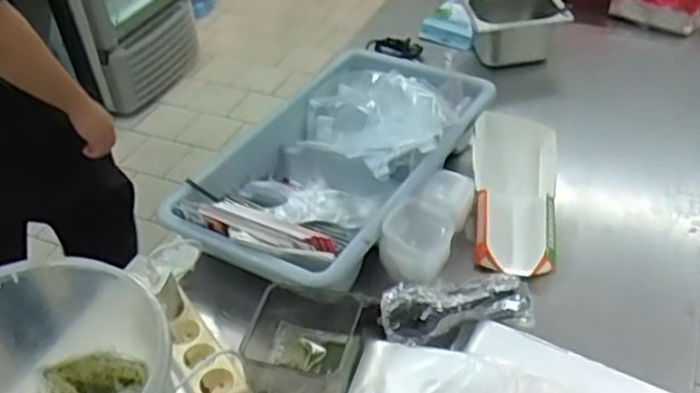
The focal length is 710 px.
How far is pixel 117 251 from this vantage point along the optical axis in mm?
1771

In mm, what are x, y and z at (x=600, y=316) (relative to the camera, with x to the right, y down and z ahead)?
(319, 153, 908)

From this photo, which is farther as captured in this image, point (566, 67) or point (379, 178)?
point (566, 67)

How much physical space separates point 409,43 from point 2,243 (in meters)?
1.056

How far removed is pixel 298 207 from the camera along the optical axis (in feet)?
3.186

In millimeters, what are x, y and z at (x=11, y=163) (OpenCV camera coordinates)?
(-760, -74, 1598)

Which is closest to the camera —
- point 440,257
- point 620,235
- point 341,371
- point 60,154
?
point 341,371

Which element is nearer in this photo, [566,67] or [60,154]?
[566,67]

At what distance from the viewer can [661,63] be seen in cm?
141.3

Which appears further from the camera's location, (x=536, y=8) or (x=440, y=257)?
(x=536, y=8)

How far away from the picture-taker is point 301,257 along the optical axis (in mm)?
871

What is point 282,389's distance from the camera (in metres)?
0.808

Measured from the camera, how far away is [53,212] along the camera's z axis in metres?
1.686

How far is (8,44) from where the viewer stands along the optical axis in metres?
1.239

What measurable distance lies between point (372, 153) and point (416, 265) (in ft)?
0.646

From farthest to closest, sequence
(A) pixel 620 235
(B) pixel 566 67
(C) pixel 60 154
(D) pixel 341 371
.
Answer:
(C) pixel 60 154 > (B) pixel 566 67 > (A) pixel 620 235 > (D) pixel 341 371

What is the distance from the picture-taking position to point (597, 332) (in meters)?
0.903

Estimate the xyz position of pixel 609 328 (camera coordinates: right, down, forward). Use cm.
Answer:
(32.9, 16.7, 90.3)

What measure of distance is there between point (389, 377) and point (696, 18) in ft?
3.451

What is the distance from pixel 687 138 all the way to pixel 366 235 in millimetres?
753

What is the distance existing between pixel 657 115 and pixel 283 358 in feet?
2.917

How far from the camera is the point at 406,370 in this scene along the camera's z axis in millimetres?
788

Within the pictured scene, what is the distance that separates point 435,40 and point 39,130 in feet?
2.927
